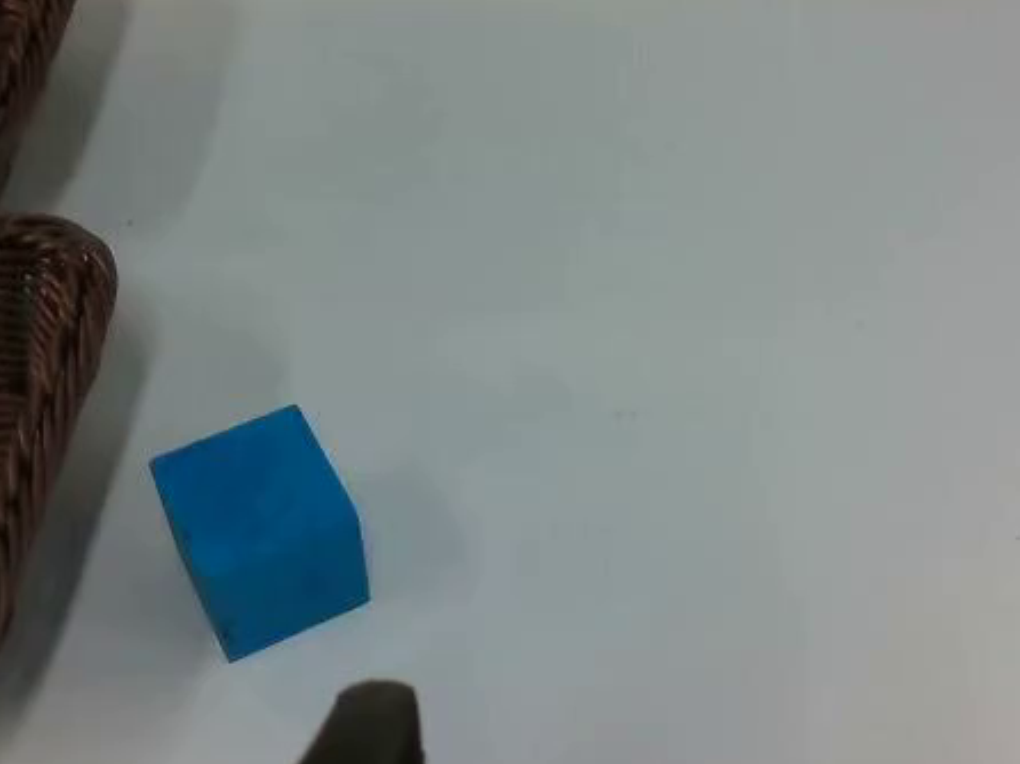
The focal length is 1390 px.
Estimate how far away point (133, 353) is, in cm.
51.8
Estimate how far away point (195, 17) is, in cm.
65.0
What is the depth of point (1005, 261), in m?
0.54
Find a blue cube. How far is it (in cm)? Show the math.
Pixel: (264, 518)
Edge pixels: (226, 431), (306, 627)
Size in pixels = √((306 − 226)² + (627 − 431)²) = 212 px
Actual size ≈ 6.7 cm
Distance = focal length × actual size / size in pixels = 1390 × 6.7 / 212 = 43.9 cm
